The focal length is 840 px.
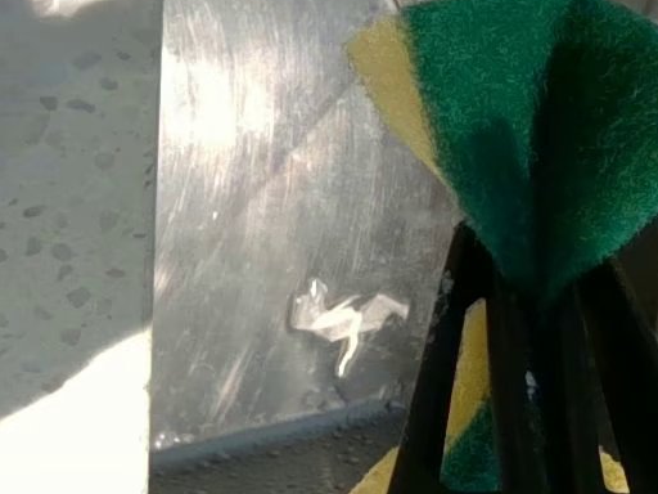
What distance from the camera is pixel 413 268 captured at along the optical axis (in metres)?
0.480

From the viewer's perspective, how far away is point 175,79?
1.248ft

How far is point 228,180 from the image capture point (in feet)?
1.326

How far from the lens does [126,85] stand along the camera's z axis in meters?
0.143

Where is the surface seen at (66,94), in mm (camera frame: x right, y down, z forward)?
(-40, -24, 138)

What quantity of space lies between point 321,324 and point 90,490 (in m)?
0.296

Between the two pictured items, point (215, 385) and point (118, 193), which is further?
point (215, 385)

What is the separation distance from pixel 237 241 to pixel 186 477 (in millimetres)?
117

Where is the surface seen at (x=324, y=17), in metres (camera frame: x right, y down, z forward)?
(-0.001, -0.110, 0.408)

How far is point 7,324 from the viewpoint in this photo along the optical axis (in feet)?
0.470

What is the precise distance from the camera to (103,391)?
6.13 inches

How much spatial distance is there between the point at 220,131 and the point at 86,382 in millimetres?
254

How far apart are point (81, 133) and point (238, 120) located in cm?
26.1

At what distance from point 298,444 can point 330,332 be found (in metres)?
0.062

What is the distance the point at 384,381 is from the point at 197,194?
164 millimetres

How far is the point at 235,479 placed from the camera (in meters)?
0.420

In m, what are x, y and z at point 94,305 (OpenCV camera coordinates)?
(-0.039, 0.010, 0.151)

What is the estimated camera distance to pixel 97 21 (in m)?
0.138

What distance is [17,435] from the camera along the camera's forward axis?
0.489 feet
